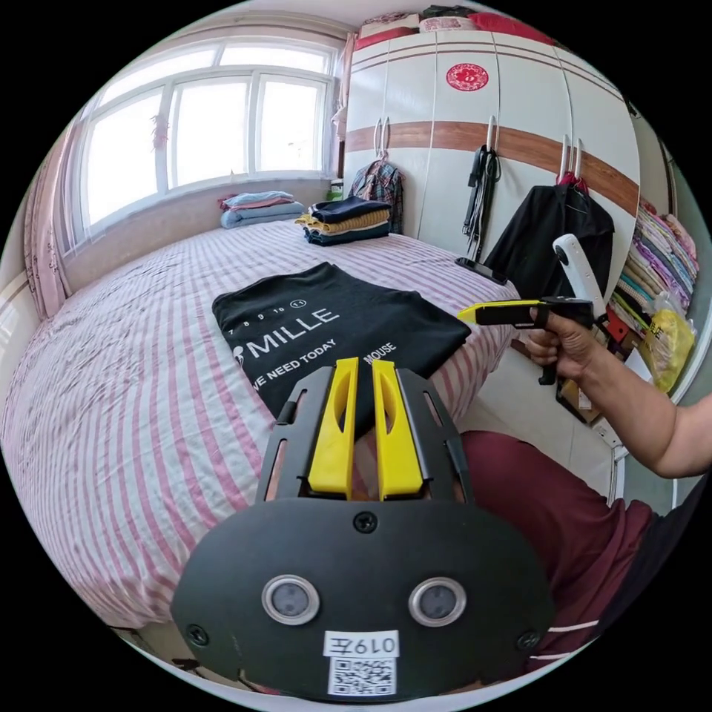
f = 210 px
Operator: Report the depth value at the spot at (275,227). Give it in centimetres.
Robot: 104.6cm
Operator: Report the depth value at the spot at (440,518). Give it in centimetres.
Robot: 4.5cm
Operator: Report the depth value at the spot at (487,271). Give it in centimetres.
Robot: 66.1cm
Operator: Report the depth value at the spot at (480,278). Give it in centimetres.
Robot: 59.3cm
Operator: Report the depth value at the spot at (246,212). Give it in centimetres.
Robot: 117.9cm
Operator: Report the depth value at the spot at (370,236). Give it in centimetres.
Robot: 84.2cm
